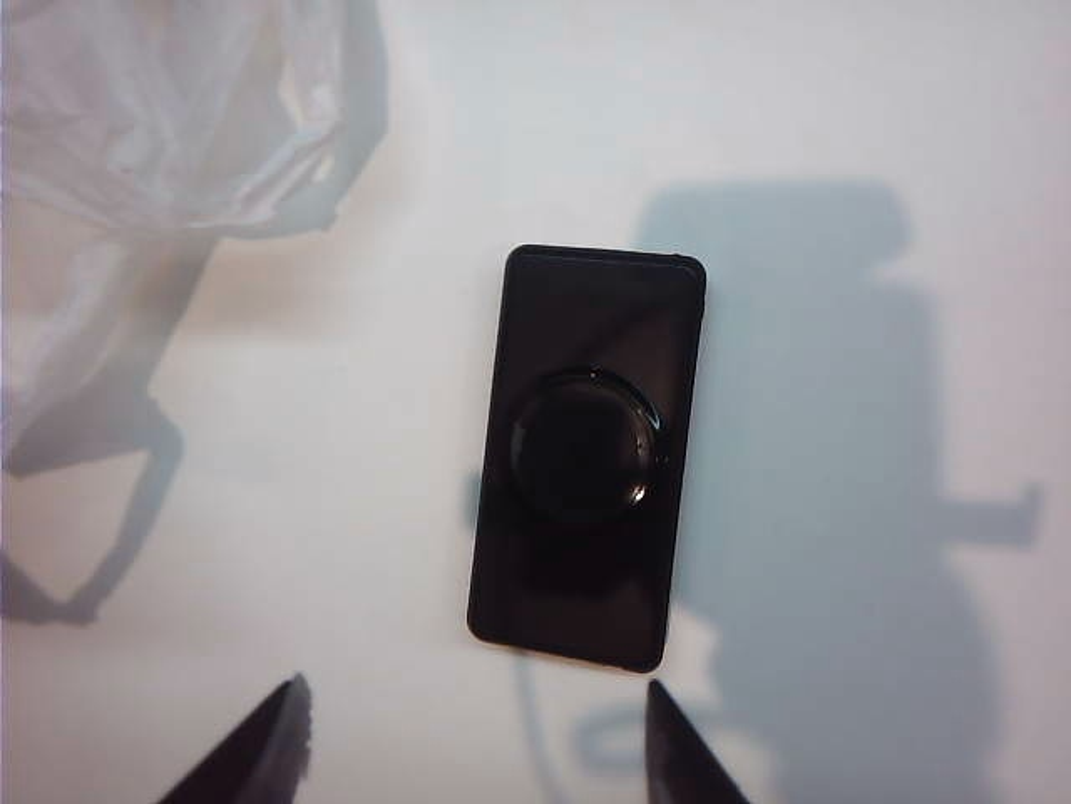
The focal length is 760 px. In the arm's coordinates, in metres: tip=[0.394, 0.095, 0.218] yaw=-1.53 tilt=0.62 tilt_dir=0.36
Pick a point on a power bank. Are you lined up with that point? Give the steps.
Power bank: pixel (586, 454)
Going straight down, the gripper lands at: (631, 526)
Gap right in the image ≈ -0.015 m
Gap up in the image ≈ 0.024 m
Image right, in the arm's axes = (cos(yaw), sin(yaw)) = (cos(-1.53), sin(-1.53)) = (0.041, -0.999)
Image up, in the arm's axes = (-sin(yaw), cos(yaw)) = (0.999, 0.041)
Move = gap right * image right + gap up * image up = -0.015 * (0.041, -0.999) + 0.024 * (0.999, 0.041) = (0.023, 0.016) m
Goal = tip + move = (0.394, 0.095) + (0.023, 0.016) = (0.417, 0.111) m
Length of the move = sqrt(0.023^2 + 0.016^2) = 0.028 m
Lined up (within 0.02 m)? 0.028 >= 0.02, so no
